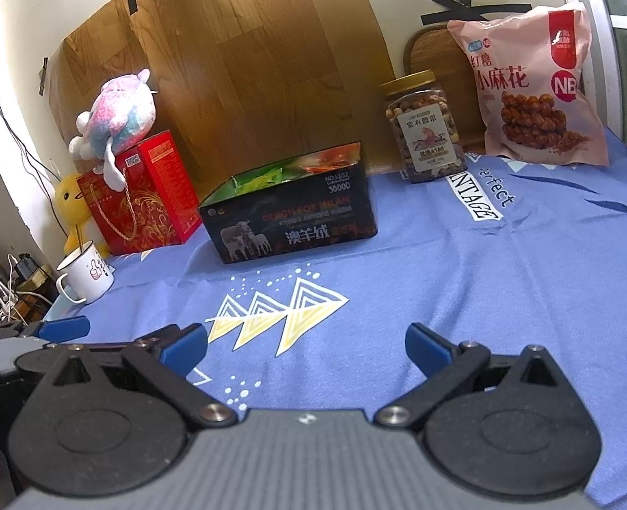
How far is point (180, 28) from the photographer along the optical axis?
0.38 meters

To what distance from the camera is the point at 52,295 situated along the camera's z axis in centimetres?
54.8

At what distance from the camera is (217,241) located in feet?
1.17

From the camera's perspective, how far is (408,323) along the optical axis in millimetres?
208

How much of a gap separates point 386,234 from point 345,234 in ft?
0.14

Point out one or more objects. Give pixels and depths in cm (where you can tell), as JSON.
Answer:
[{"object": "black tin box", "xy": [291, 224], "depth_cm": 32.7}, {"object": "clear nut jar", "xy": [425, 129]}, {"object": "pink snack bag", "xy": [537, 86], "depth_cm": 26.1}]

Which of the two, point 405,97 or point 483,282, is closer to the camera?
point 483,282

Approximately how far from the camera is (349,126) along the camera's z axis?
47.0cm

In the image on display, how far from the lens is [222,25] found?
1.221 ft

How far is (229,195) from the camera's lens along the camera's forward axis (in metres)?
0.41

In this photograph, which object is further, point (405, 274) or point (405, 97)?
point (405, 97)

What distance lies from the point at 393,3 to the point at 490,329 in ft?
1.55

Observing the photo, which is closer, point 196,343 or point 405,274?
point 196,343

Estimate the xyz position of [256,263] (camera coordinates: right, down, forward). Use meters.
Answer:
(-0.067, 0.010, 0.349)

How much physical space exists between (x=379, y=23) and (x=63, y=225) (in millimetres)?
892

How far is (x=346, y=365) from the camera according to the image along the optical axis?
0.648 feet

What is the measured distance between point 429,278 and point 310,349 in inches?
4.34

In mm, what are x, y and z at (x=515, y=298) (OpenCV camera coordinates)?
(149, 32, 184)
